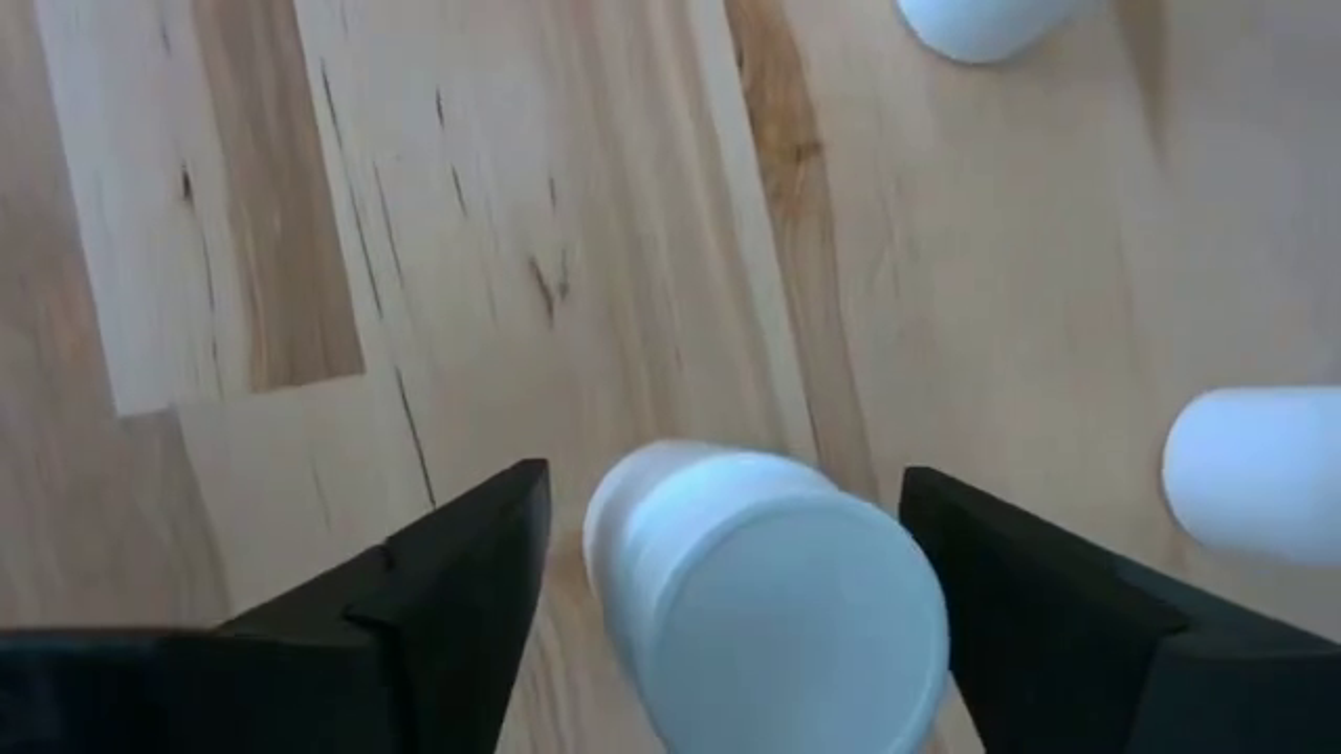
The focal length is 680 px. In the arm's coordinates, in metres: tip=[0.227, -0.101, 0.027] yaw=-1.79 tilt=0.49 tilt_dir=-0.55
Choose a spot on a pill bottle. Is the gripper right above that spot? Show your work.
Pill bottle: at (765, 600)
Where the gripper would land: (737, 501)
Gap right in the image ~ -0.009 m (measured in the arm's xy plane; from this camera angle, the point appears right of the landing spot)
Gap up in the image ~ -0.007 m
Image right, in the arm's axes = (cos(yaw), sin(yaw)) = (cos(-1.79), sin(-1.79)) = (-0.217, -0.976)
Image up, in the arm's axes = (-sin(yaw), cos(yaw)) = (0.976, -0.217)
Move = gap right * image right + gap up * image up = -0.009 * (-0.217, -0.976) + (-0.007) * (0.976, -0.217) = (-0.005, 0.010) m
New position = tip + move = (0.227, -0.101) + (-0.005, 0.010) = (0.222, -0.091) m
Length of the move = sqrt((-0.005)**2 + 0.010**2) = 0.011 m
Lined up (within 0.02 m)? 0.011 < 0.02, so yes
